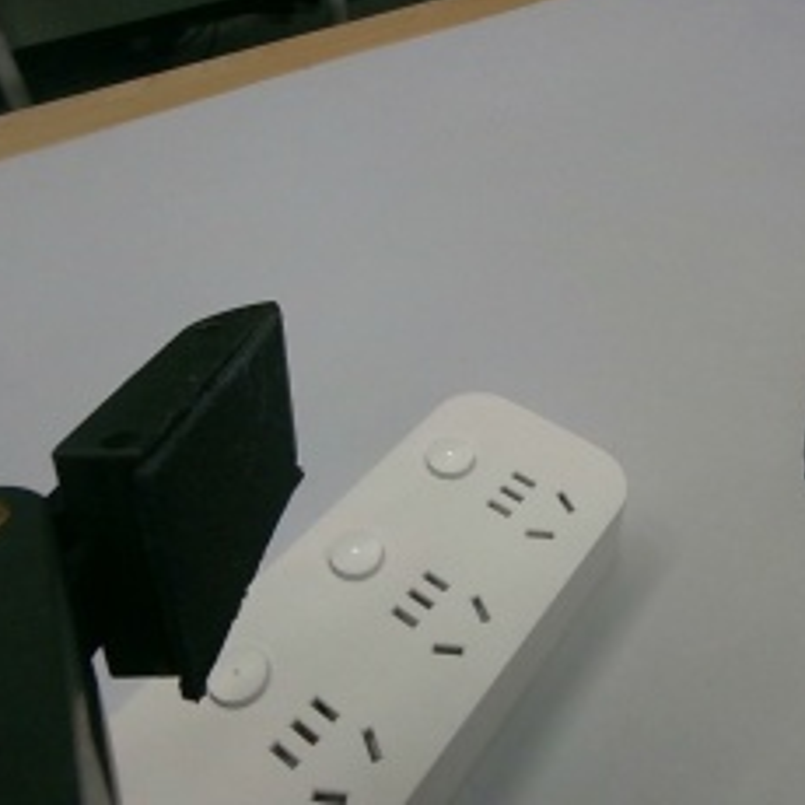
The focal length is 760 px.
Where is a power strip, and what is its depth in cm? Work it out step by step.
Position in the image: (432, 610)
Opposite edges: (292, 549), (481, 746)
Apparent size = √((481 - 292)² + (746 - 549)²) = 273 px
Physical size ≈ 7.0 cm
Depth = focal length · physical size / apparent size = 760 · 7.0 / 273 = 19.5 cm
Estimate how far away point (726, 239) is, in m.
0.37
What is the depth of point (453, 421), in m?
0.24
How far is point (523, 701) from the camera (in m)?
0.21
